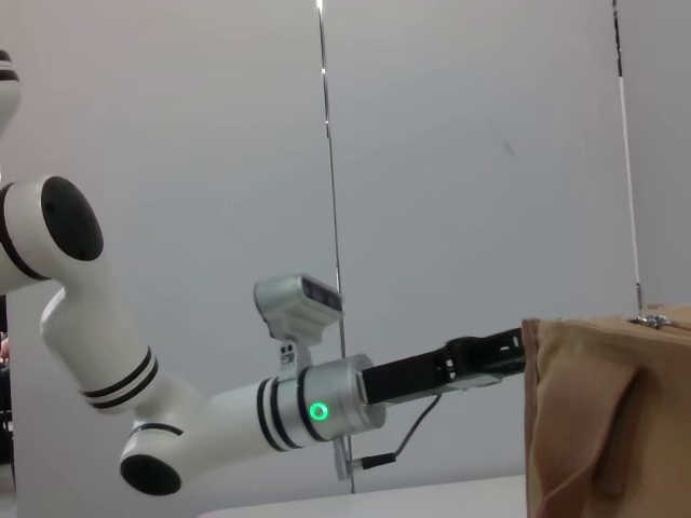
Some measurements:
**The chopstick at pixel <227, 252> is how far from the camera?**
I don't see the chopstick anywhere in the frame.

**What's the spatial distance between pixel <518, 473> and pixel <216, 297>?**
Looks like 462mm.

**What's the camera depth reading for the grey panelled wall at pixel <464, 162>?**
867mm or so.

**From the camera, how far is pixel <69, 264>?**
It's 461mm away.

